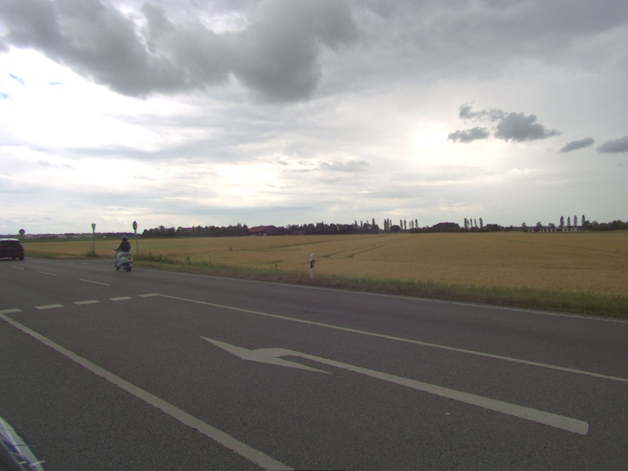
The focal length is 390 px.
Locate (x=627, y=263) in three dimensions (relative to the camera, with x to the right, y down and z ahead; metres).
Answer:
(18.91, 1.67, 23.50)

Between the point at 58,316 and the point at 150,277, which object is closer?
the point at 58,316

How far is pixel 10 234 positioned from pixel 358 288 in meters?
50.8

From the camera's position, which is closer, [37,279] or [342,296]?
[342,296]

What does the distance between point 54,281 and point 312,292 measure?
1049 centimetres

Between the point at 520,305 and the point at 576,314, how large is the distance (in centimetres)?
118

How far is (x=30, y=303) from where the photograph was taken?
940cm

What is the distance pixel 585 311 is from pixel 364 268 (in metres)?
13.0

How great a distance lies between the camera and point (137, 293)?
37.1 feet

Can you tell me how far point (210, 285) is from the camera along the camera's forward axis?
523 inches

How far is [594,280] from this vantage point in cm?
1310

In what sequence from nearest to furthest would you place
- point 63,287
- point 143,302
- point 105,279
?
point 143,302, point 63,287, point 105,279

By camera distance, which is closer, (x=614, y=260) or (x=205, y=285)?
(x=205, y=285)

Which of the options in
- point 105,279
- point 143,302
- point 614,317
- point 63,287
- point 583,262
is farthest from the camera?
point 583,262

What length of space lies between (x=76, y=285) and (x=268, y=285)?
6.70 meters

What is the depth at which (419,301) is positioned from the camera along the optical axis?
368 inches

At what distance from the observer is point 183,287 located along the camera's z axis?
41.4ft

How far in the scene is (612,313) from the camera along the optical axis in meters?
7.64

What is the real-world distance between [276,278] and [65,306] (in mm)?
6745

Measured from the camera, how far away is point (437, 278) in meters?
15.0

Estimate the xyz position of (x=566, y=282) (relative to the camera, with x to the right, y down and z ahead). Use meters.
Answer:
(8.17, 1.48, 12.64)

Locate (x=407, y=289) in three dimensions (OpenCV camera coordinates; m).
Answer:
(2.60, 1.45, 10.86)

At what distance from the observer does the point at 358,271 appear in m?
18.9
